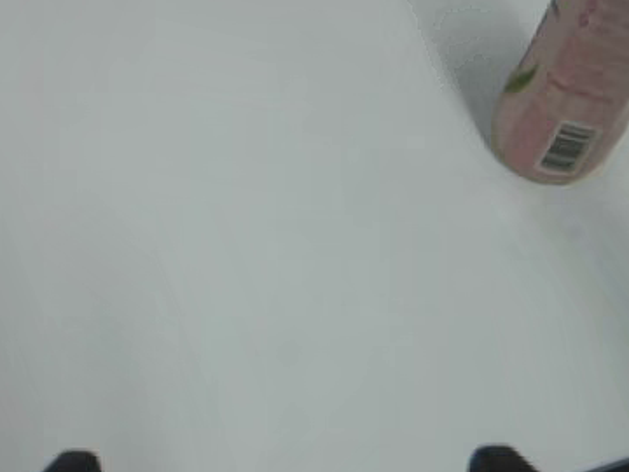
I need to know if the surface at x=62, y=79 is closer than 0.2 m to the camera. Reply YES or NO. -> NO
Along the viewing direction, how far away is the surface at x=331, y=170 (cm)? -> ~42.8 cm
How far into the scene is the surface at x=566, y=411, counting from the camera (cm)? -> ~37.4 cm
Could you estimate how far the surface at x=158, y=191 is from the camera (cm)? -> ~40.5 cm
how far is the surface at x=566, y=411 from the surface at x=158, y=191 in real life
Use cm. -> ~20.9 cm
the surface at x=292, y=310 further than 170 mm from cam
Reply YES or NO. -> YES
